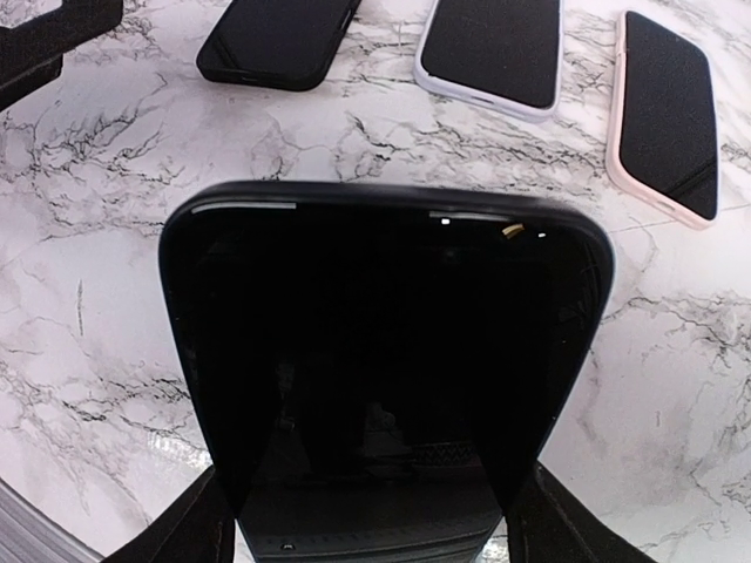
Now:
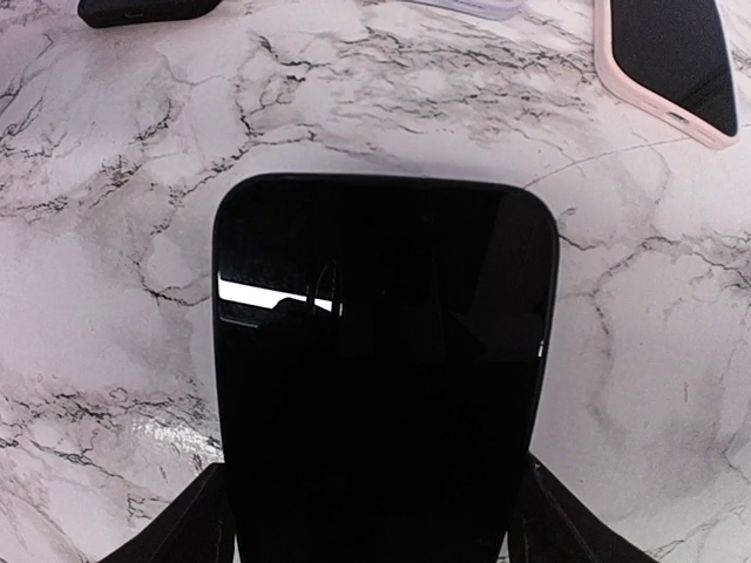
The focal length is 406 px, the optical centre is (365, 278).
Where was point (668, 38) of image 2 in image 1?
[666, 139]
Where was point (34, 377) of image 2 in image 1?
[136, 363]
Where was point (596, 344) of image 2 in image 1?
[587, 373]
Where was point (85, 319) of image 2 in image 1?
hidden
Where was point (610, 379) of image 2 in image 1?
[597, 401]
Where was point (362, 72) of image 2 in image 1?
[432, 158]
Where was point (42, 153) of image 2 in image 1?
[160, 179]
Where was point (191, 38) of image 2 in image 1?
[298, 108]
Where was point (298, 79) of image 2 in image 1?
[385, 158]
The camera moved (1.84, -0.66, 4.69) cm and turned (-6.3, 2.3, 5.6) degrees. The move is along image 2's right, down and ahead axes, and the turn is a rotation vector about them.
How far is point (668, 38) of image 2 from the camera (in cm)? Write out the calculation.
Match in image 1: (666, 139)
Lens distortion: too large to triangulate
Depth ≈ 11.6 cm
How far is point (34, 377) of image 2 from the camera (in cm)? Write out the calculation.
Match in image 1: (136, 363)
Lens distortion: too large to triangulate
Depth ≈ 11.7 cm
